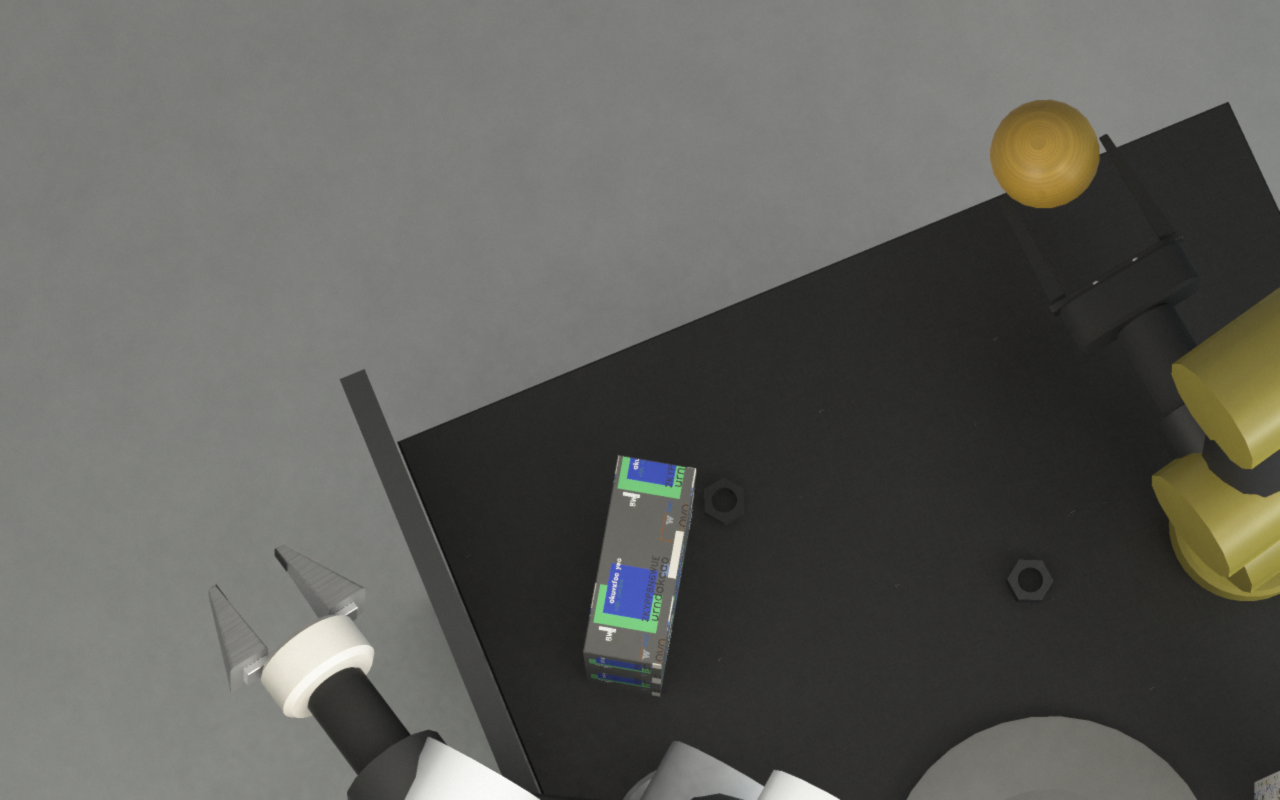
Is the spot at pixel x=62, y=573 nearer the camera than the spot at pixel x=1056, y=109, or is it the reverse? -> The spot at pixel x=1056, y=109 is nearer.
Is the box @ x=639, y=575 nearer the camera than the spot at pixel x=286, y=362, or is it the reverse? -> The box @ x=639, y=575 is closest.
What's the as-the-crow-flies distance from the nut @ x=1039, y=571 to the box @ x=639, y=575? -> Straight line: 0.4 meters.
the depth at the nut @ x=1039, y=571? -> The camera is 2.7 meters from the nut @ x=1039, y=571.
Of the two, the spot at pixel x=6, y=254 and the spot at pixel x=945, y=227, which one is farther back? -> Farther: the spot at pixel x=6, y=254
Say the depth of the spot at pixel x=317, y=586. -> The spot at pixel x=317, y=586 sits about 2.5 meters away.
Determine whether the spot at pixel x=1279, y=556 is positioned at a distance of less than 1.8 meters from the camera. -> no
